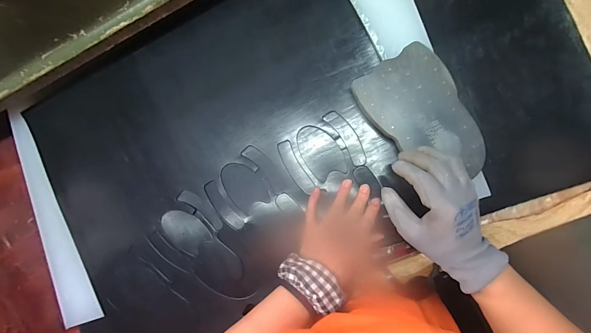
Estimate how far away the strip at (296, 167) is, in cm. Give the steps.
Endpoints: (280, 142), (310, 194)
Physical size ≈ 8.9 cm
Size in pixels = √((310 - 280)² + (194 - 142)²) = 60 px
Focal length ≈ 280 px
Depth = focal length × physical size / size in pixels = 280 × 8.9 / 60 = 41.5 cm
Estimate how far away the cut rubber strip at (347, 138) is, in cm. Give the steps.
Endpoints: (329, 111), (365, 164)
Physical size ≈ 9.4 cm
Size in pixels = √((365 - 329)² + (164 - 111)²) = 64 px
Depth = focal length × physical size / size in pixels = 280 × 9.4 / 64 = 41.1 cm
